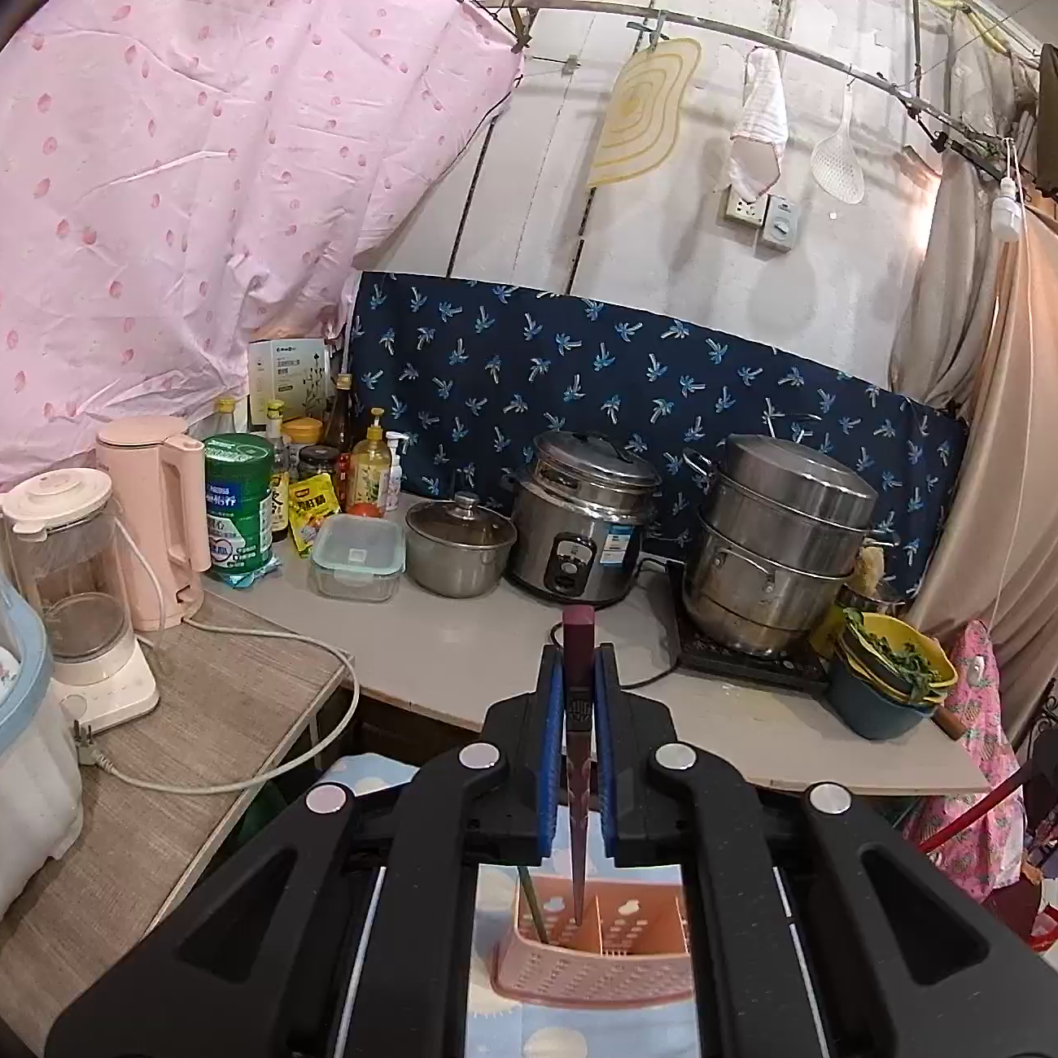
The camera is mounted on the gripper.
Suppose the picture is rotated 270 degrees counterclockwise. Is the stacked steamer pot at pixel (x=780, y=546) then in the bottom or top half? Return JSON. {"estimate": "bottom"}
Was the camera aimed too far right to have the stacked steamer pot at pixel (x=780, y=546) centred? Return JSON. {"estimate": "no"}
